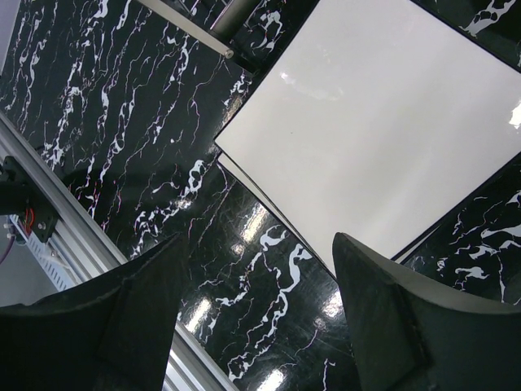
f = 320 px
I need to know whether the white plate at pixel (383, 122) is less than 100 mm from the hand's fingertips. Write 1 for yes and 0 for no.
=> 0
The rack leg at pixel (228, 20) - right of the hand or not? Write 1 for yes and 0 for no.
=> 0
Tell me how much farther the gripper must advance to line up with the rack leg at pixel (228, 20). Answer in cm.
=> Approx. 23.6 cm.
